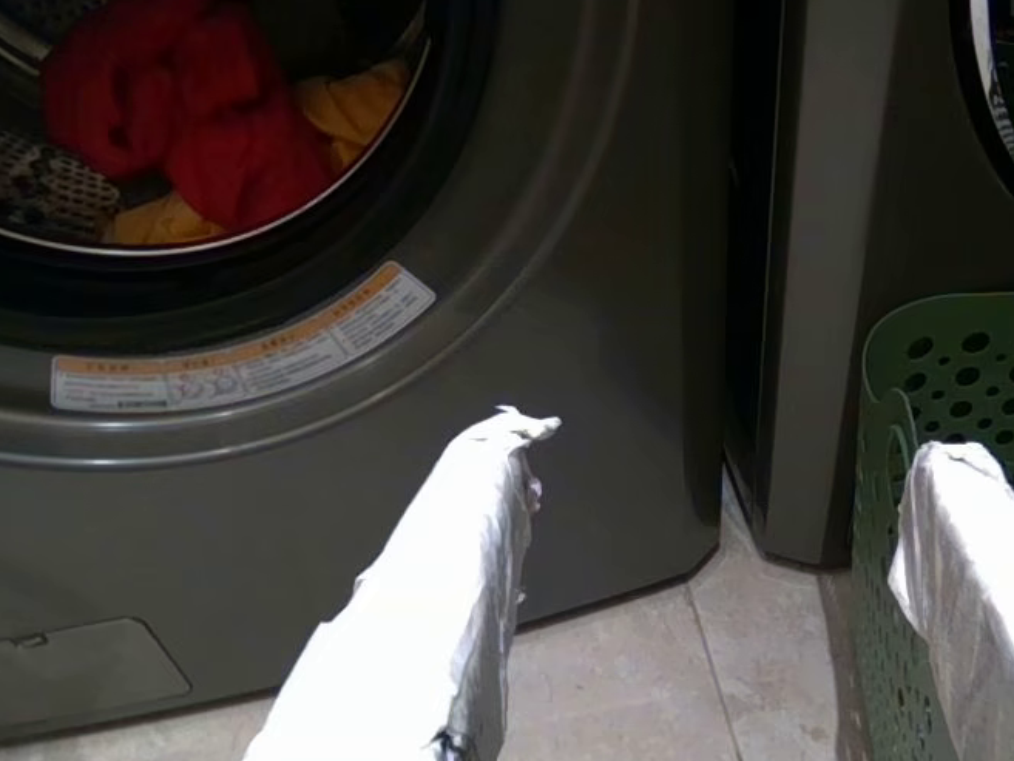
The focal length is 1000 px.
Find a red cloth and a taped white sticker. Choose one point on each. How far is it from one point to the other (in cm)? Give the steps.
Red cloth: at (164, 79), depth ≈ 67.9 cm
Taped white sticker: at (204, 380), depth ≈ 62.4 cm
Offset in the image plane ≈ 21.9 cm
Depth offset = 67.9 - 62.4 = 5.5 cm
Straight-line distance = √(offset in the image plane² + depth offset²) = √(21.9² + 5.5²) = 22.6 cm
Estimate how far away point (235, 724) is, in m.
0.836
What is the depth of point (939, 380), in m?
0.708
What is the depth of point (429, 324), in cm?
63.3
